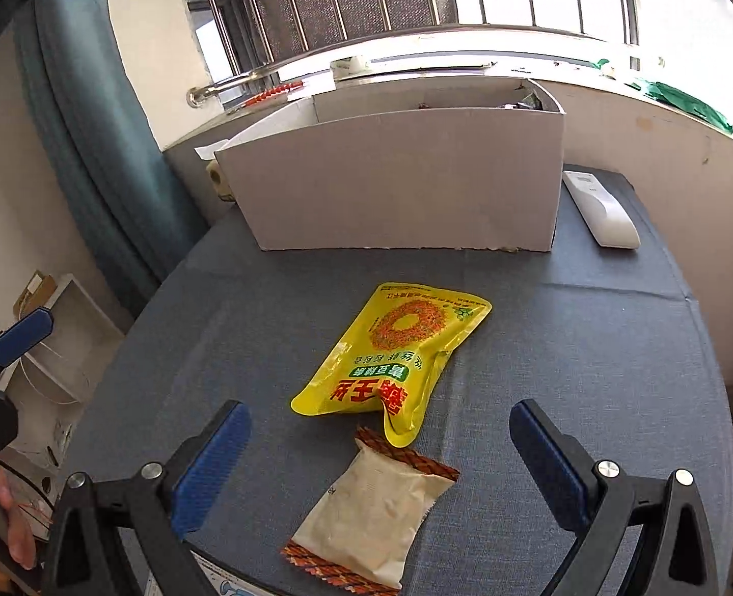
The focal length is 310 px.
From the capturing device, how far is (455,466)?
139 mm

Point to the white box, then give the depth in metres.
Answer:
[399,186], 0.226 metres

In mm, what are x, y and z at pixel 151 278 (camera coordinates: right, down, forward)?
(-534, -55, 643)

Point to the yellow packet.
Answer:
(394,359)

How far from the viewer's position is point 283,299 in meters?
0.257

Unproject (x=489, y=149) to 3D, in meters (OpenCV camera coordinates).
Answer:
(0.082, -0.102, 0.184)

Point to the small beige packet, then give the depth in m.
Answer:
(373,512), 0.115 m

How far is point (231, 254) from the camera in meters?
0.334

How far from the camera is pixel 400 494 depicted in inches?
4.70

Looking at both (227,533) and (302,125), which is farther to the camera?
(302,125)

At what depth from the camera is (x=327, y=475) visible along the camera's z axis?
0.149 meters

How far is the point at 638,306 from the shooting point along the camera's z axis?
169mm

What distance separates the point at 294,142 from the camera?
8.56 inches

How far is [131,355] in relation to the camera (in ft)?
0.838

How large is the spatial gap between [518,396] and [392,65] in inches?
27.65

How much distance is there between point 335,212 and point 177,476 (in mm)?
233

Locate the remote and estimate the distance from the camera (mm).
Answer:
[602, 211], 217 mm

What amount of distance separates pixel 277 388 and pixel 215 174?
1.230 feet

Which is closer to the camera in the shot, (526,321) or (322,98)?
(526,321)

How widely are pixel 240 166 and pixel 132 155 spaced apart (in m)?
0.445

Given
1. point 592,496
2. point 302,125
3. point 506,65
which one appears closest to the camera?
point 592,496
